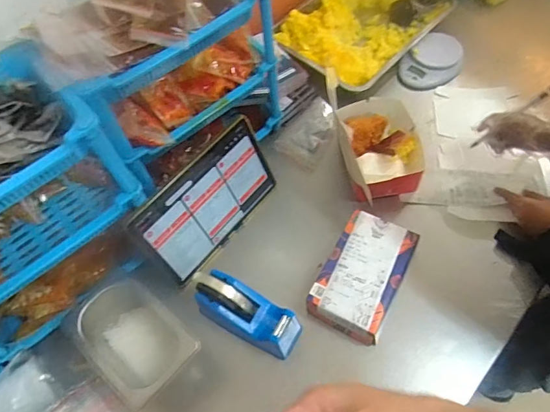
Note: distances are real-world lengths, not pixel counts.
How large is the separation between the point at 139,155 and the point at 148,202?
7.0cm

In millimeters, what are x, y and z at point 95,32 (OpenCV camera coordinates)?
(-223, -217, 535)

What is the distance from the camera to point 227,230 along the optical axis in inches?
29.21

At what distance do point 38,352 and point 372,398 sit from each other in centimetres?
56.1

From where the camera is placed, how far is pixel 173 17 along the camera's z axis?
562mm

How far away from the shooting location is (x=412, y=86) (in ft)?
2.958

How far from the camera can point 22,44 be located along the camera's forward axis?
53.8 cm

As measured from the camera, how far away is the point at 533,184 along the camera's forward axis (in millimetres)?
748

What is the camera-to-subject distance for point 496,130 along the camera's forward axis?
69.2 centimetres

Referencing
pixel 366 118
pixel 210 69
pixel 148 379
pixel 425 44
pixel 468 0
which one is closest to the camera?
pixel 148 379

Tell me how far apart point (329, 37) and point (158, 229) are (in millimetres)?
588

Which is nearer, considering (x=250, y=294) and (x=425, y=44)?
(x=250, y=294)

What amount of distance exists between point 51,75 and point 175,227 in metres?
0.264

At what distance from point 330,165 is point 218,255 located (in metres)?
0.271

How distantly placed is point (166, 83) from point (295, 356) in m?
0.492

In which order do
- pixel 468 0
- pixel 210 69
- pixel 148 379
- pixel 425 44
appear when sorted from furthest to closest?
1. pixel 468 0
2. pixel 425 44
3. pixel 210 69
4. pixel 148 379

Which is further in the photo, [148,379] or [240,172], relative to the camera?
[240,172]

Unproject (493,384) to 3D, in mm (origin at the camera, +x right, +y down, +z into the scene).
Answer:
(600, 489, 1147)

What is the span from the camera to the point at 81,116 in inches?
18.72

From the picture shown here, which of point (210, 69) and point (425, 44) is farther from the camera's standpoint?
point (425, 44)

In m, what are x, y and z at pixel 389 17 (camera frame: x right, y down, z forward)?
(0.272, -0.449, 0.995)

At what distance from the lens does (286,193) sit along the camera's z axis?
78.3 centimetres

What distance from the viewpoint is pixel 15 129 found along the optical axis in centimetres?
50.4
